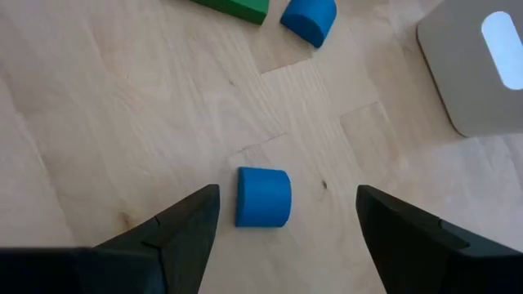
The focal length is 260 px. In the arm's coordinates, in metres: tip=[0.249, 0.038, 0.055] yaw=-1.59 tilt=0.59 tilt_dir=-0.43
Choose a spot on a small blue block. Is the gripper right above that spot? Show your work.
Small blue block: at (263, 197)
Where the gripper would land: (260, 193)
Offset right in the image ≈ 0.002 m
Offset up in the image ≈ -0.003 m
Image right, in the arm's axes = (cos(yaw), sin(yaw)) = (cos(-1.59), sin(-1.59)) = (-0.019, -1.000)
Image up, in the arm's axes = (-sin(yaw), cos(yaw)) = (1.000, -0.019)
Move = offset right · image right + offset up · image up = 0.002 · (-0.019, -1.000) + (-0.003) · (1.000, -0.019) = (-0.003, -0.002) m
New position = tip + move = (0.249, 0.038) + (-0.003, -0.002) = (0.246, 0.036) m
Distance to move = √((-0.003)² + (-0.002)²) = 0.004 m
Lined up (within 0.02 m)? 0.004 < 0.02, so yes
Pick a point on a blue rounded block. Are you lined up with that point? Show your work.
Blue rounded block: at (308, 19)
Where the gripper would land: (260, 193)
Offset right in the image ≈ 0.035 m
Offset up in the image ≈ 0.122 m
Image right, in the arm's axes = (cos(yaw), sin(yaw)) = (cos(-1.59), sin(-1.59)) = (-0.019, -1.000)
Image up, in the arm's axes = (-sin(yaw), cos(yaw)) = (1.000, -0.019)
Move = offset right · image right + offset up · image up = 0.035 · (-0.019, -1.000) + 0.122 · (1.000, -0.019) = (0.121, -0.037) m
New position = tip + move = (0.249, 0.038) + (0.121, -0.037) = (0.370, 0.001) m
Distance to move = √(0.121² + (-0.037)²) = 0.127 m
Lined up (within 0.02 m)? 0.127 ≥ 0.02, so no
